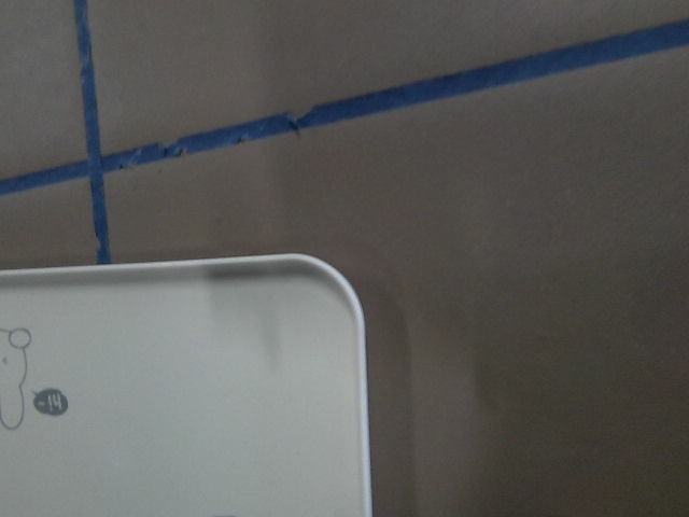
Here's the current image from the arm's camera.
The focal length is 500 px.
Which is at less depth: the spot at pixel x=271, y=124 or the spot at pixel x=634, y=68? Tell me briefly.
Pretty sure it's the spot at pixel x=634, y=68.
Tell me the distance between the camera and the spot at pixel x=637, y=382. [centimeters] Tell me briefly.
Close to 19.7 cm.
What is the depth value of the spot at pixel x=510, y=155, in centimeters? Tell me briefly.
Depth: 21.3 cm.
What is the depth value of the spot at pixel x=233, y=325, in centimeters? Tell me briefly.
Maybe 25.2 cm.
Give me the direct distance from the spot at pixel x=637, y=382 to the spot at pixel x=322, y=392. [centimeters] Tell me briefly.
Estimated: 13.3 cm.
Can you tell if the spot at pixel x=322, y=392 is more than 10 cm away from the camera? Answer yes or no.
Yes
